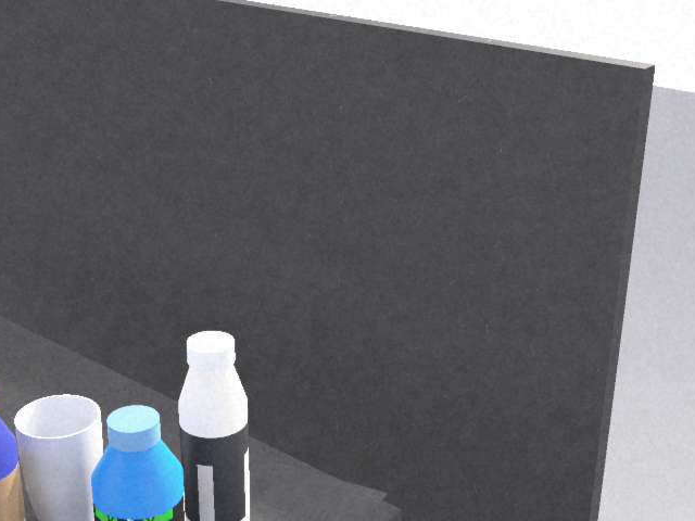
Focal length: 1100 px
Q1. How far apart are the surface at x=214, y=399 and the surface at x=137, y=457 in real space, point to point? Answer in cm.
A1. 7.4

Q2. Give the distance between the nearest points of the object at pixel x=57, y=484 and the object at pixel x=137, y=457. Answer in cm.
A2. 3.6

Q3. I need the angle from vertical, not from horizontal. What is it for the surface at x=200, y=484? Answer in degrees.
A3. 0

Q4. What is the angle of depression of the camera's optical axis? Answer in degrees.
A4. 23

